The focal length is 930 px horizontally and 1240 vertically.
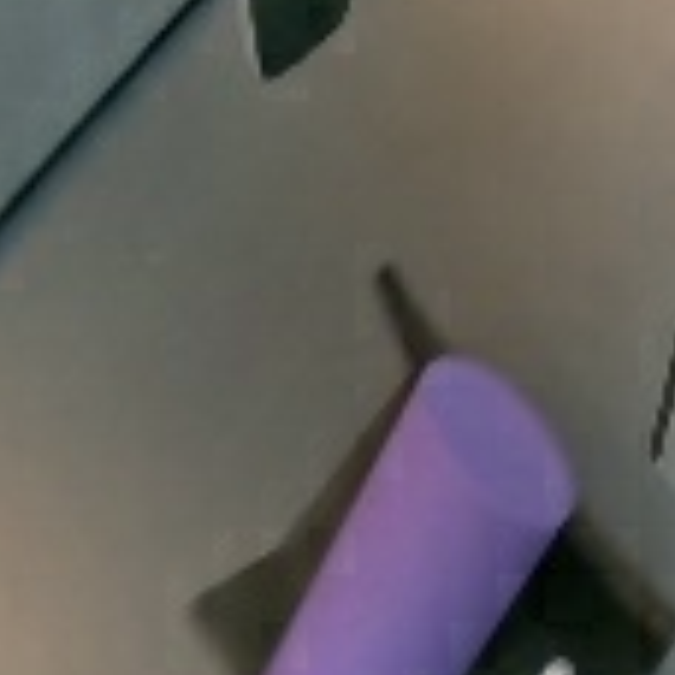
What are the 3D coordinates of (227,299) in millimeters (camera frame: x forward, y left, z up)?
(381, 43, 11)

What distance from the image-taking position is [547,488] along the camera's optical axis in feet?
0.81

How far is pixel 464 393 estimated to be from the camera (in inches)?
10.09

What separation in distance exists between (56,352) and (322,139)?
5.04 inches

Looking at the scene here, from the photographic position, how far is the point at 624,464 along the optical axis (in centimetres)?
32.4

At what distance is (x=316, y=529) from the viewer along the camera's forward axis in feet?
1.11

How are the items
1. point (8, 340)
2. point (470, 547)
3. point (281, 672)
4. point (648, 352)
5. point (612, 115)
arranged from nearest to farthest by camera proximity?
point (470, 547)
point (281, 672)
point (648, 352)
point (612, 115)
point (8, 340)

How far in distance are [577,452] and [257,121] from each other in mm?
172

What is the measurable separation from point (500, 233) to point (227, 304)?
111 mm

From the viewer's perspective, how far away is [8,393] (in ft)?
1.29

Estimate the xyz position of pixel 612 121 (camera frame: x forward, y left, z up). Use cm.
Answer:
(36.0, -11.0, 6.4)

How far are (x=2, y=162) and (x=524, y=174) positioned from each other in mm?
218

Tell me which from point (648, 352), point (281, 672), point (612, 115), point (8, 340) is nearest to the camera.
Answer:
point (281, 672)

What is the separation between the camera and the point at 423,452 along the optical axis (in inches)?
9.45

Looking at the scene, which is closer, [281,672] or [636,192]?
[281,672]

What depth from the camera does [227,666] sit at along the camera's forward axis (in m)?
0.30

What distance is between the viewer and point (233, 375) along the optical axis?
0.37 m

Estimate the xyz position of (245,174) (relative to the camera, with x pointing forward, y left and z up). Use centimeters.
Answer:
(39.4, 3.7, 5.1)

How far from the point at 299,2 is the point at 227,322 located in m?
0.22

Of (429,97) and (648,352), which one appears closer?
(648,352)

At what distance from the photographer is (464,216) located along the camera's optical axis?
14.38 inches

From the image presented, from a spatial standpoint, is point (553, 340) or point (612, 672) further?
point (553, 340)

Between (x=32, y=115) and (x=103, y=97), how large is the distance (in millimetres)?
30
